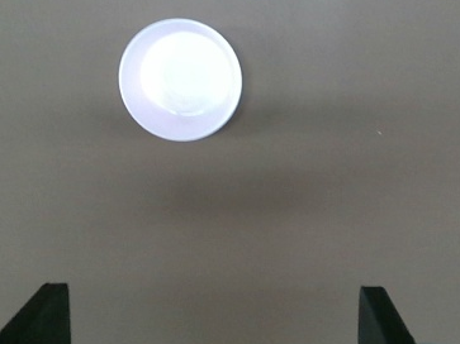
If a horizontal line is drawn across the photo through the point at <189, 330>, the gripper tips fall above it.
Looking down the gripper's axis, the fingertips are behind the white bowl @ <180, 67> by 360 millimeters.
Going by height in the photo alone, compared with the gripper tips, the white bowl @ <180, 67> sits higher.
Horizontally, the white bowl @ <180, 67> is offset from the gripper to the left.
